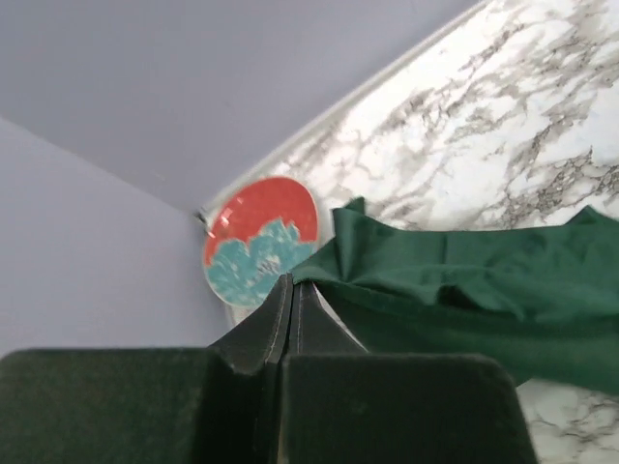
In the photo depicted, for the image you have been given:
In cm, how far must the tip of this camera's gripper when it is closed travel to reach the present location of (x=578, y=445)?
35.9

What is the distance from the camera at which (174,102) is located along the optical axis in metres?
0.545

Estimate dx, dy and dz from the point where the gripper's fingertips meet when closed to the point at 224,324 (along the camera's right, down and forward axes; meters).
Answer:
(-0.138, 0.127, 0.479)

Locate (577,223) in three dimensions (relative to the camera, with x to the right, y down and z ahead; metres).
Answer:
(0.284, -0.014, 0.400)

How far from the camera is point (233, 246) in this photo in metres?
0.623

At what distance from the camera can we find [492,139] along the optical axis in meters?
0.483

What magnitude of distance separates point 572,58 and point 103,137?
0.643 meters

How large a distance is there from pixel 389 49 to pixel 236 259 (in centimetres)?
41.0

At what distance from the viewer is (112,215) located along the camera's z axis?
1.828 feet

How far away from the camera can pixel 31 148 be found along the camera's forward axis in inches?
19.49

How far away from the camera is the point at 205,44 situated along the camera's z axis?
493 mm

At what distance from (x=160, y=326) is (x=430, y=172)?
1.382 ft

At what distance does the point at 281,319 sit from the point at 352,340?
0.022m

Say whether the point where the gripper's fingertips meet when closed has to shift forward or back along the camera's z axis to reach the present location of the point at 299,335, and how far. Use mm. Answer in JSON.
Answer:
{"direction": "back", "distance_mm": 63}

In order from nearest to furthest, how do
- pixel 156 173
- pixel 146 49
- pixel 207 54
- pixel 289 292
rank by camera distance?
1. pixel 289 292
2. pixel 146 49
3. pixel 207 54
4. pixel 156 173

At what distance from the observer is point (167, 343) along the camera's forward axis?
506 mm

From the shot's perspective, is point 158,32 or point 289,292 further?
point 158,32

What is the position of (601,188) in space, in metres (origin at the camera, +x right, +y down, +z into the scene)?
(0.312, -0.052, 0.404)

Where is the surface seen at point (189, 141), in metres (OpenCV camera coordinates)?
(-0.197, -0.153, 0.606)

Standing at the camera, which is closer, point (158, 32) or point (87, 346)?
point (87, 346)

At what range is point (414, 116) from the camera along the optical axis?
21.81 inches

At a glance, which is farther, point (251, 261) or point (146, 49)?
point (251, 261)

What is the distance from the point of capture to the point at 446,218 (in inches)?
18.76

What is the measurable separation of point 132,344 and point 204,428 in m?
0.483

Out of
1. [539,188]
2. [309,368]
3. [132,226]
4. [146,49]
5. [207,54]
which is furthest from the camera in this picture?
[132,226]

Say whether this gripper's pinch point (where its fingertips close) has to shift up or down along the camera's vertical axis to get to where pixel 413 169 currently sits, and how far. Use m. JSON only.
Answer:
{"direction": "up", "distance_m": 0.111}

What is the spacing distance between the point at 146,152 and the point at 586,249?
599mm
